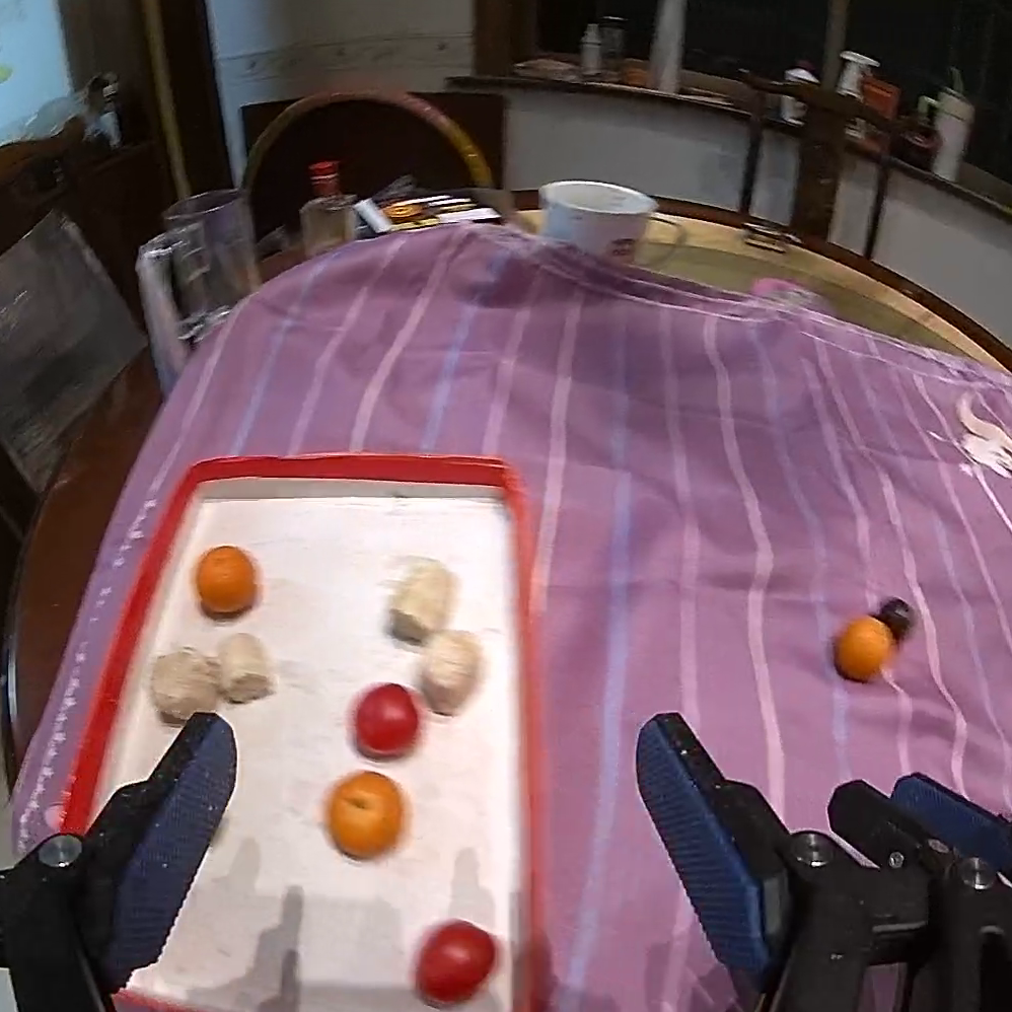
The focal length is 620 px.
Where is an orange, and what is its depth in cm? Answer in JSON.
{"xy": [228, 581], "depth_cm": 31.3}
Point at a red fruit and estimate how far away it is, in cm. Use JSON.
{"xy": [459, 952], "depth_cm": 19.5}
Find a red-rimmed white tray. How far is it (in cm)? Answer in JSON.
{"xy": [290, 938], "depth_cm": 21.9}
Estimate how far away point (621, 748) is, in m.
0.270
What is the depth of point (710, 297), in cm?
53.6
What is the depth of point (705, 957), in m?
0.205
